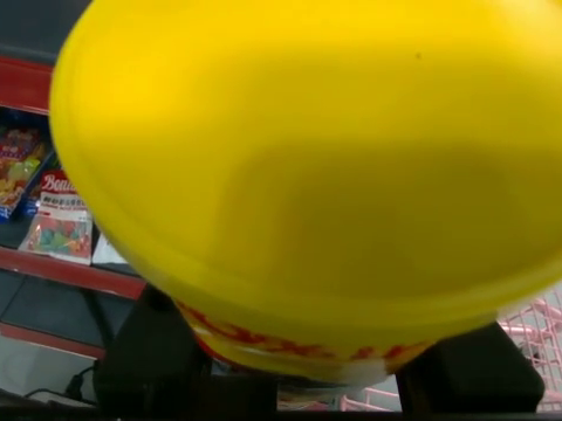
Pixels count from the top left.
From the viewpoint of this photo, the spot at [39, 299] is 98 centimetres away.
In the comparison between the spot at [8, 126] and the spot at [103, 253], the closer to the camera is the spot at [103, 253].
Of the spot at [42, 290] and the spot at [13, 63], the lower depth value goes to the spot at [13, 63].
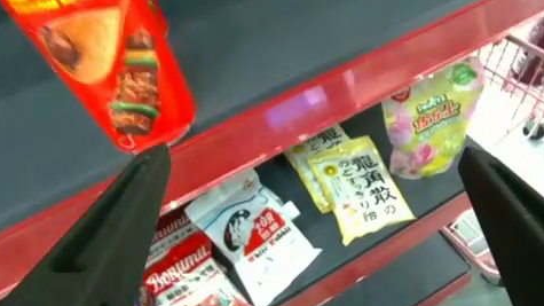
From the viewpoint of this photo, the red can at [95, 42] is 19 centimetres away.
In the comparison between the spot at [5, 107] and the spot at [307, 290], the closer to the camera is the spot at [5, 107].
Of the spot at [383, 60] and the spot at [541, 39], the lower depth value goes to the spot at [383, 60].
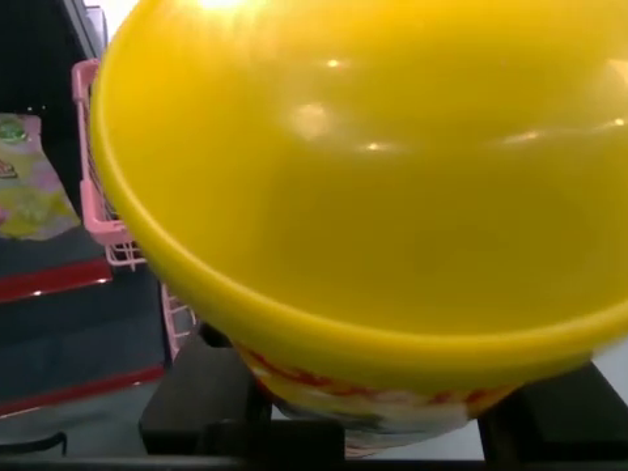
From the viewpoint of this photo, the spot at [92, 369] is 98 centimetres away.
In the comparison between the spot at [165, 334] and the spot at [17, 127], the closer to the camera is the spot at [17, 127].
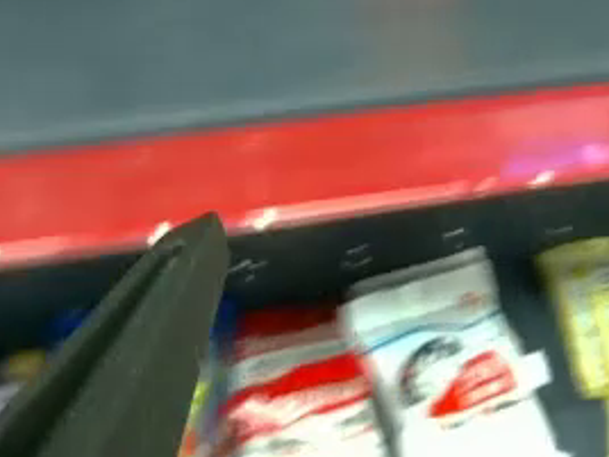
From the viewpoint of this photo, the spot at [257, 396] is 66 centimetres away.
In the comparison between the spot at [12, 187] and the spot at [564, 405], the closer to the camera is the spot at [12, 187].
